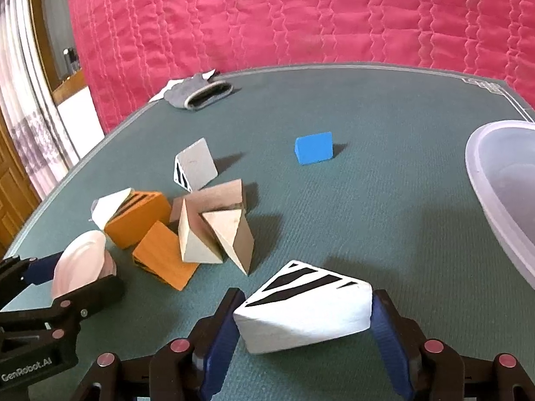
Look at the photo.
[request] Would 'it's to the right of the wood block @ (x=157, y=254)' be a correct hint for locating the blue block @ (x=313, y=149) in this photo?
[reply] yes
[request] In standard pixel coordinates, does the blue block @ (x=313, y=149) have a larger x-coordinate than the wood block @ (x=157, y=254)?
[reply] yes
